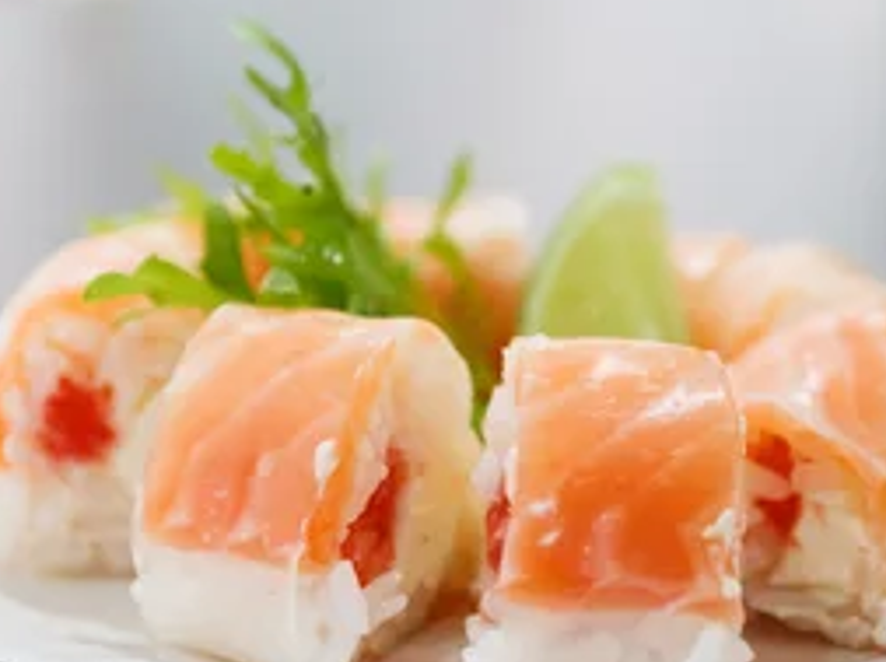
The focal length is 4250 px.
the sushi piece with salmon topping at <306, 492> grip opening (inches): 1.8
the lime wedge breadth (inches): 1.0
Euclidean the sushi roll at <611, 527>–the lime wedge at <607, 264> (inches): 3.0
